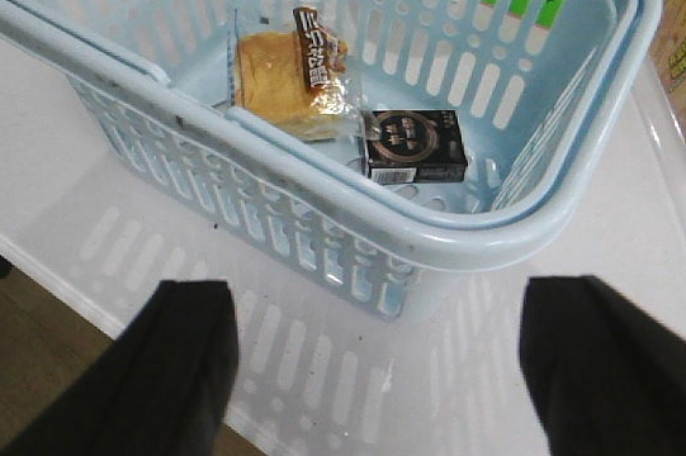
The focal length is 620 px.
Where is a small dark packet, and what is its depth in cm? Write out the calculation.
Pixel: (415, 145)
Edge pixels: (365, 147), (462, 147)
Span in pixels = 462 − 365 = 97 px
True span ≈ 6.9 cm
Depth = focal length × true span / span in pixels = 620 × 6.9 / 97 = 44.1 cm
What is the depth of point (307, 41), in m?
0.430
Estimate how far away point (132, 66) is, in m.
0.268
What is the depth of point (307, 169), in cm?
24.6
